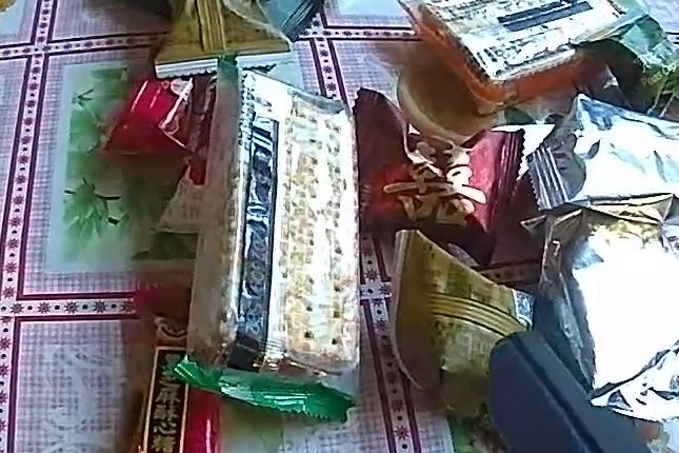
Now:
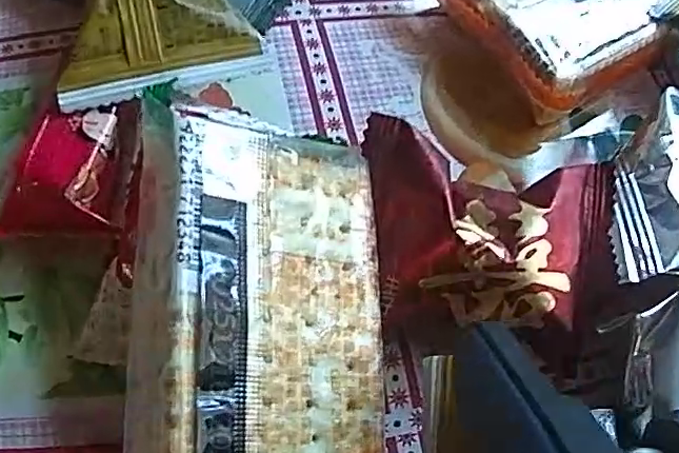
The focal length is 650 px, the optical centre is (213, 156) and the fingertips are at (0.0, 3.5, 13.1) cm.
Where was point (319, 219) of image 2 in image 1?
[322, 139]
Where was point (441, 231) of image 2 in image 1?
[399, 158]
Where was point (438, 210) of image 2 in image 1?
[398, 146]
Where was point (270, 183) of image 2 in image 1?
[293, 114]
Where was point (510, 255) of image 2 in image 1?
[442, 173]
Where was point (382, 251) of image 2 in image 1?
[361, 168]
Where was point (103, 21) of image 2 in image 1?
[188, 23]
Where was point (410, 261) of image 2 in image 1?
[378, 176]
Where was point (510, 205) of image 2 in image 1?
[445, 146]
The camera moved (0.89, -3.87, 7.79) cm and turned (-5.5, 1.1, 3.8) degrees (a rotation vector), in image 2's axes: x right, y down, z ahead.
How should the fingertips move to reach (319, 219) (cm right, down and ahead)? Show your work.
Same point in image 1: (322, 139)
Lens distortion: small
With the camera's turn undone = (322, 139) rotated by (5.5, -1.1, -3.8) degrees = (307, 70)
Shift in y = 70 − 219 = -149 px
Pixels from centre = 70 − 156 = -86 px
Depth = (focal length × move down − pixels from centre × move ahead) ÷ shift = (650 × (-3.87) − (-86) × 7.79) ÷ (-149) = (-2515.5 − (-669.94)) ÷ (-149) = -1845.56 ÷ (-149) = 12.4 cm
Right of the camera = (x − centre x) × depth ÷ focal length = (319 − 213) × 12.4 ÷ 650 = 2.0 cm
Down from the camera = (y − centre y) × depth ÷ focal length = (219 − 156) × 12.4 ÷ 650 = 1.2 cm
From the fingertips = (right, down, depth) − fingertips = (2.0, 1.2, 12.4) − (0.0, 3.5, 13.1) = (2.0, -2.3, -0.7) cm
Between the fingers? no
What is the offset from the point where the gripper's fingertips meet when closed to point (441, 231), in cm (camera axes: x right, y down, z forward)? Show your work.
Same point in image 1: (399, 158)
Lens distortion: small
With the camera's turn undone = (399, 158) rotated by (5.5, -1.1, -3.8) degrees = (384, 84)
Shift in y = 84 − 231 = -147 px
Pixels from centre = 84 − 156 = -72 px
Depth = (focal length × move down − pixels from centre × move ahead) ÷ shift = (650 × (-3.87) − (-72) × 7.79) ÷ (-147) = (-2515.5 − (-560.88)) ÷ (-147) = -1954.62 ÷ (-147) = 13.3 cm
Right of the camera ≈ 4.9 cm
Down from the camera ≈ 1.6 cm
From the fingertips = (right, down, depth) − fingertips = (4.9, 1.6, 13.3) − (0.0, 3.5, 13.1) = (4.9, -1.9, 0.2) cm
Between the fingers? maybe
